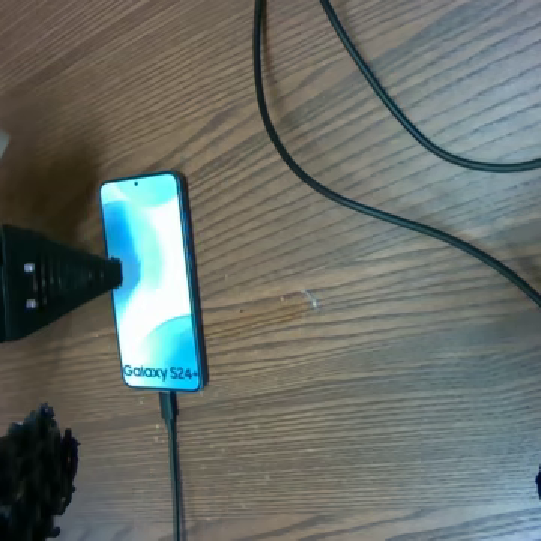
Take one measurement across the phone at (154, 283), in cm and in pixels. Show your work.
Actual span ≈ 15.7 cm
Endpoints: (141, 176), (168, 389)
Apparent span = √((168 - 141)² + (389 - 176)²) = 215 px
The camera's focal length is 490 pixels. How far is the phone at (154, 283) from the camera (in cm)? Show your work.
Depth = focal length · actual span / apparent span = 490 · 15.7 / 215 = 35.8 cm
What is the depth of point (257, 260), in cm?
33.0
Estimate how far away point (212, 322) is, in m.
0.349
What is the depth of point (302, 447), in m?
0.334
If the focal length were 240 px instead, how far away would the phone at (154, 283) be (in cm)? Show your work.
Depth = focal length · actual span / apparent span = 240 · 15.7 / 215 = 17.5 cm
